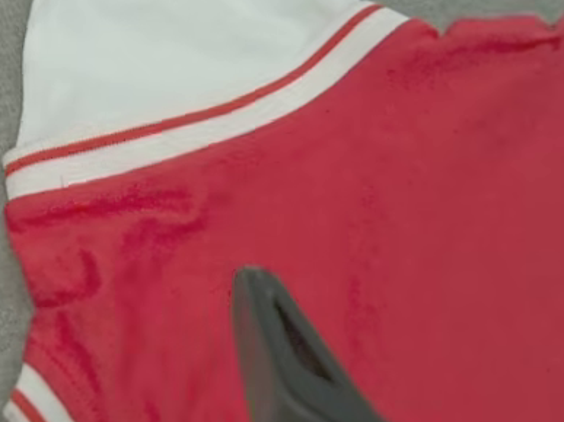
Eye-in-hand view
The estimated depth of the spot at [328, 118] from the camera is 265 mm.
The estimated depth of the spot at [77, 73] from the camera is 241 mm.
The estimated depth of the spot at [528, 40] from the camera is 312 mm.
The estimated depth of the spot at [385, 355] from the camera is 234 mm.
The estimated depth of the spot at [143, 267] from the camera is 217 mm.
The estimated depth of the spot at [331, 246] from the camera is 246 mm.
